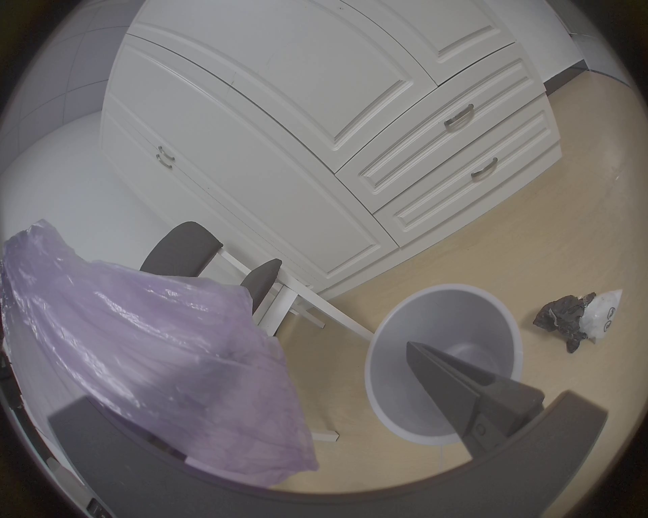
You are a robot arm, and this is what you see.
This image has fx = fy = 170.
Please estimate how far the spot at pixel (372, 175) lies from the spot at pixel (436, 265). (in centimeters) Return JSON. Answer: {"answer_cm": 37.8}
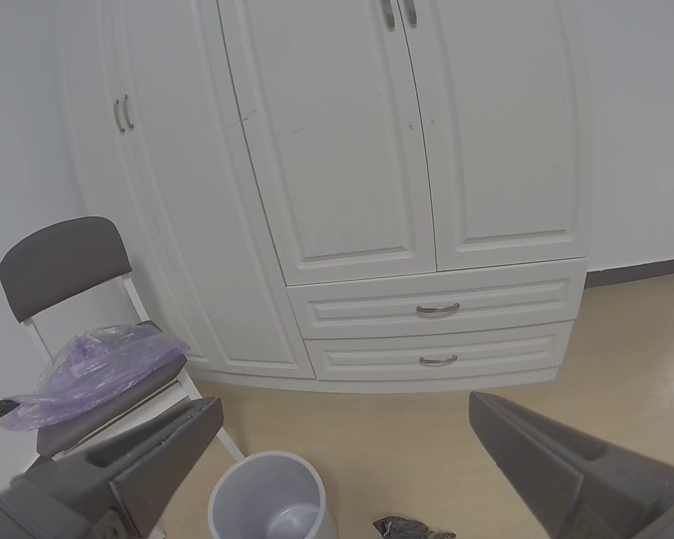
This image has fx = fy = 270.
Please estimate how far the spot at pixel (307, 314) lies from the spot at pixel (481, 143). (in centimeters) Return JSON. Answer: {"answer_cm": 61.4}
